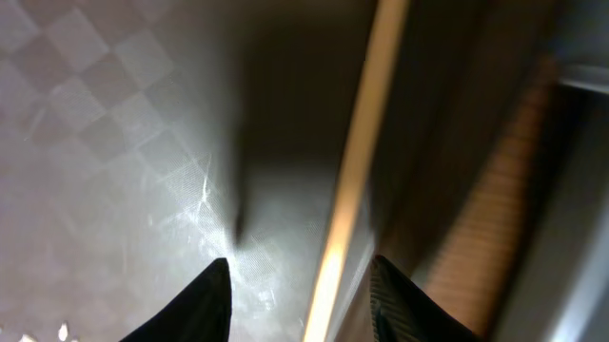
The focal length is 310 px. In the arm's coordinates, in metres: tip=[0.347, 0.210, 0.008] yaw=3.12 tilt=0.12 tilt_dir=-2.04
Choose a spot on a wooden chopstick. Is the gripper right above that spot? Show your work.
Wooden chopstick: at (357, 180)
Going straight down, the gripper lands at: (299, 256)
Gap right in the image ≈ 0.018 m
Gap up in the image ≈ 0.027 m
Image right, in the arm's axes = (cos(yaw), sin(yaw)) = (cos(3.12), sin(3.12)) = (-1.000, 0.022)
Image up, in the arm's axes = (-sin(yaw), cos(yaw)) = (-0.022, -1.000)
Move = gap right × image right + gap up × image up = 0.018 × (-1.000, 0.022) + 0.027 × (-0.022, -1.000) = (-0.019, -0.027) m
Target = tip + move = (0.347, 0.210) + (-0.019, -0.027) = (0.328, 0.183) m
Distance to move = √((-0.019)² + (-0.027)²) = 0.033 m
Lined up (within 0.02 m)? 0.033 ≥ 0.02, so no
